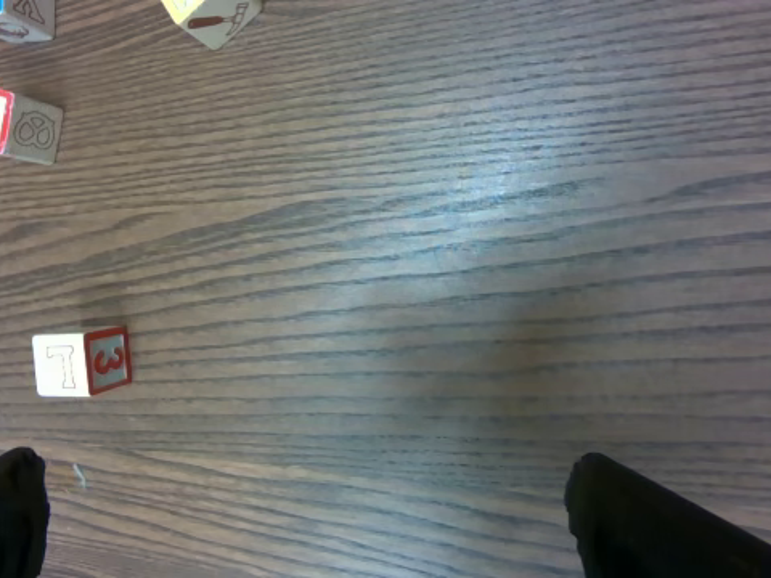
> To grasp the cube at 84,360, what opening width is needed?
1.1 inches.
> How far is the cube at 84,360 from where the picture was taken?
9.2 inches.
